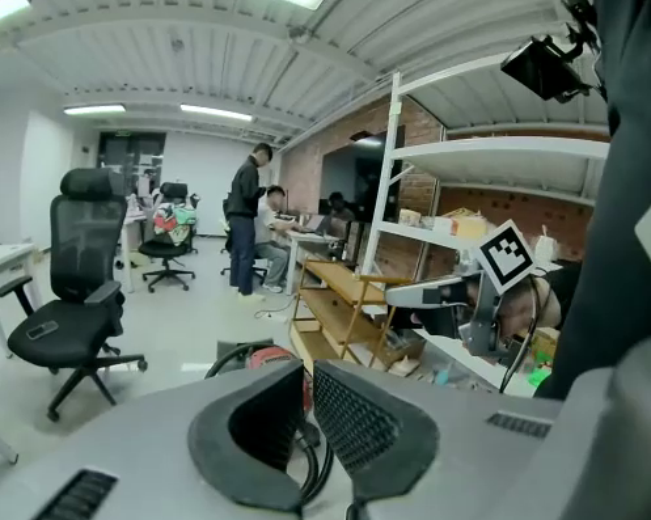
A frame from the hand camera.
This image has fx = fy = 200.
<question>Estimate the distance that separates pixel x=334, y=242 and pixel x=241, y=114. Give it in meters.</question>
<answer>about 2.89 metres</answer>
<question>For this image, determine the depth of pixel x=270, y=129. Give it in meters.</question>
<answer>about 3.81 metres</answer>
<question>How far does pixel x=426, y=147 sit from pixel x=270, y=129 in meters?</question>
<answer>about 4.10 metres</answer>
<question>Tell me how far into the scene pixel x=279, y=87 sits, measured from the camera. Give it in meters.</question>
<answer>about 2.47 metres</answer>
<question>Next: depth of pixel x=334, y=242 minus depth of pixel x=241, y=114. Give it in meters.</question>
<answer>about -0.84 metres</answer>
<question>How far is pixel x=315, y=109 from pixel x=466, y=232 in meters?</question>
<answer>about 3.62 metres</answer>
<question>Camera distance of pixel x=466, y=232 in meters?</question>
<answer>about 0.78 metres</answer>
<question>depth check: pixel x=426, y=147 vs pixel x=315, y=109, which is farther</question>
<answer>pixel x=315, y=109</answer>
